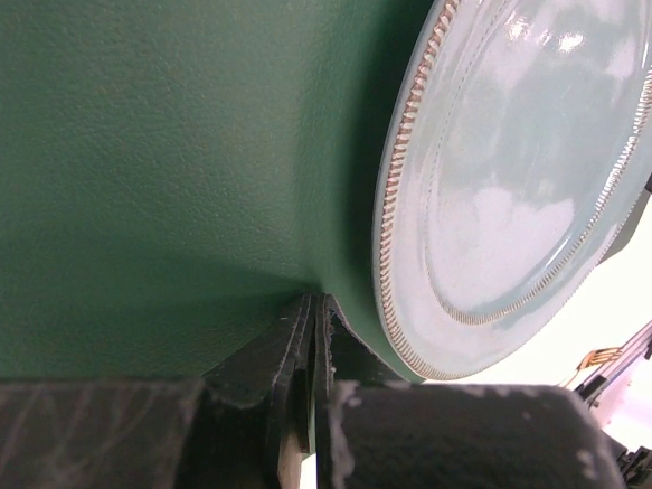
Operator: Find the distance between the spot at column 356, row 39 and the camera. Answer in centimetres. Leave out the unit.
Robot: 11.7
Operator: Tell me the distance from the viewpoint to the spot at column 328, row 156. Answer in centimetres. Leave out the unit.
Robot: 12.9
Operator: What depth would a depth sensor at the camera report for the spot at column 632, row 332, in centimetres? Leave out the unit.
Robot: 54.8
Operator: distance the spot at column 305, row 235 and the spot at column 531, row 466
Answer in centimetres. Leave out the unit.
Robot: 10.9
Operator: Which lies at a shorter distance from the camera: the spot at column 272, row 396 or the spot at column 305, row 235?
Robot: spot at column 272, row 396
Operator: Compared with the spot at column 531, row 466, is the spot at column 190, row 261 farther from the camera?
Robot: Yes
